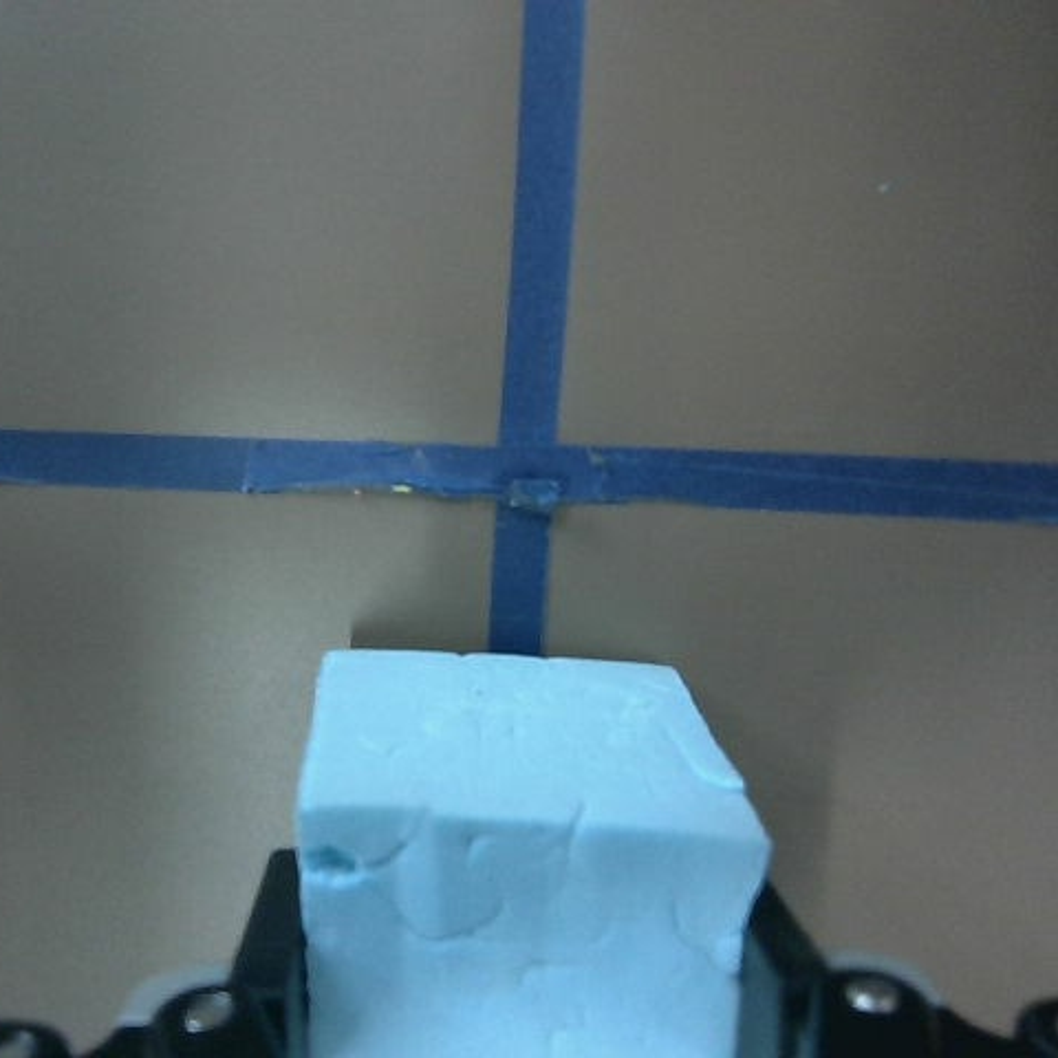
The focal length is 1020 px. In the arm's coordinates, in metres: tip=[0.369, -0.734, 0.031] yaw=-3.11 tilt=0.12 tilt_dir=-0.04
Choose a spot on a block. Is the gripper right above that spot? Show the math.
Block: pixel (536, 843)
Where the gripper would land: (507, 905)
Gap right in the picture ≈ 0.005 m
Gap up in the picture ≈ 0.023 m
Picture right, in the arm's axes = (cos(yaw), sin(yaw)) = (cos(-3.11), sin(-3.11)) = (-1.000, -0.032)
Picture up, in the arm's axes = (-sin(yaw), cos(yaw)) = (0.032, -1.000)
Move = gap right × picture right + gap up × picture up = 0.005 × (-1.000, -0.032) + 0.023 × (0.032, -1.000) = (-0.004, -0.023) m
Target = tip + move = (0.369, -0.734) + (-0.004, -0.023) = (0.365, -0.757) m
Distance to move = √((-0.004)² + (-0.023)²) = 0.023 m
Lined up (within 0.02 m)? 0.023 ≥ 0.02, so no
